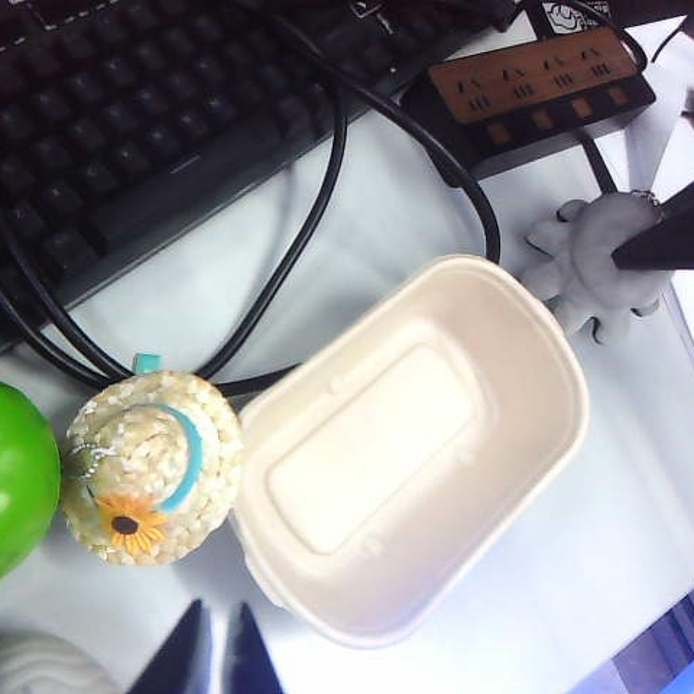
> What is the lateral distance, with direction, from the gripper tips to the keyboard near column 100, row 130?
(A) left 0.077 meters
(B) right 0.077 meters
(A)
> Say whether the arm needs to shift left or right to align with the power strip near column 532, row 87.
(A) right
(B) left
(A)
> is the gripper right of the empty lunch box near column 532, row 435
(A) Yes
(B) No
(B)
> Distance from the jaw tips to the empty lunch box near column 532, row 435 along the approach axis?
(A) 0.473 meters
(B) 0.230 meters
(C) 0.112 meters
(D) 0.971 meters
(B)
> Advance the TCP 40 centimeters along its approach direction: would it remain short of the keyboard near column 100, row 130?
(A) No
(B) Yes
(A)
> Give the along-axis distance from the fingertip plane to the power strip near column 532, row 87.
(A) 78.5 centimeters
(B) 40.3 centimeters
(B)
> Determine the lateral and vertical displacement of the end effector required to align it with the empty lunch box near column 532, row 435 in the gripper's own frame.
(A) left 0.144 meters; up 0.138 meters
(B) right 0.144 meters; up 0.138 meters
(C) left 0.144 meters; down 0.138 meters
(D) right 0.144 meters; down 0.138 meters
(D)
